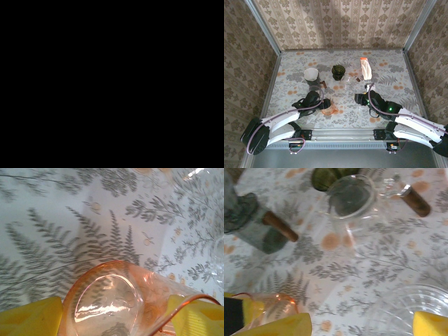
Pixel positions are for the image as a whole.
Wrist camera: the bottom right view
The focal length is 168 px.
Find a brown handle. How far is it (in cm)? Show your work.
Location: (281, 226)
Endpoints: (264, 215), (295, 240)
Size in pixels = sqrt((295 - 264)^2 + (240 - 215)^2) = 40 px
Physical size: about 7.6 cm
Distance from the camera = focal length * physical size / size in pixels = 168 * 7.6 / 40 = 31.9 cm
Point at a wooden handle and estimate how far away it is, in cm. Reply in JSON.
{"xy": [416, 201], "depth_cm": 23.6}
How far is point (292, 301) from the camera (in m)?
0.31
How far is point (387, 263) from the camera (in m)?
0.28
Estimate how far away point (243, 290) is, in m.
0.37
